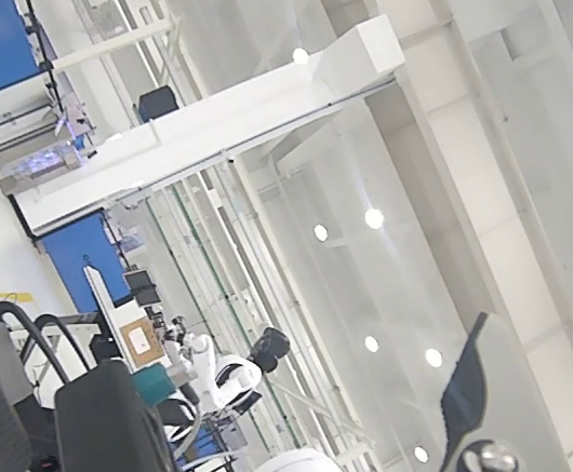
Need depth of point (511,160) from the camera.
Point (511,160) sits about 4.76 meters away.
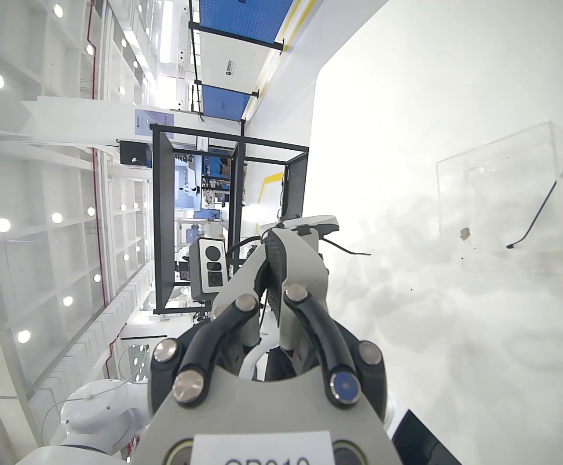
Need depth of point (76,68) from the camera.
Point (76,68) sits about 2.91 meters away.
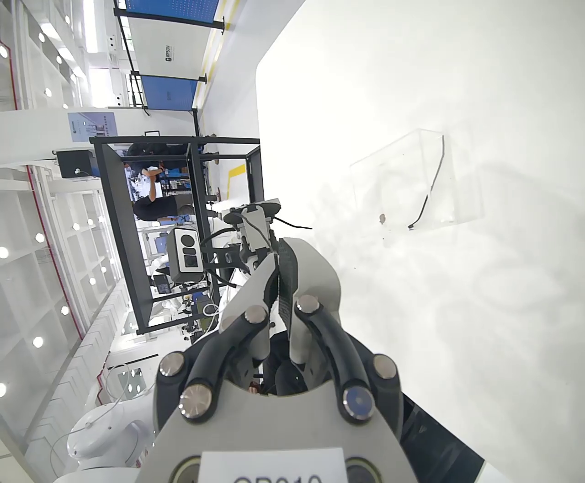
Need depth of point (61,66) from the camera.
Point (61,66) sits about 3.62 meters away.
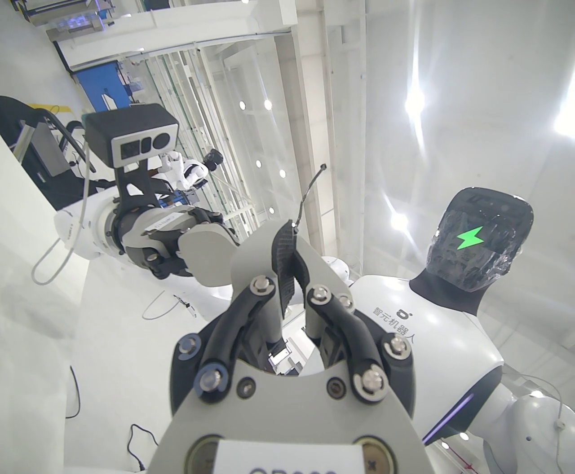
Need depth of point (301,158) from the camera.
Point (301,158) sits about 5.24 meters away.
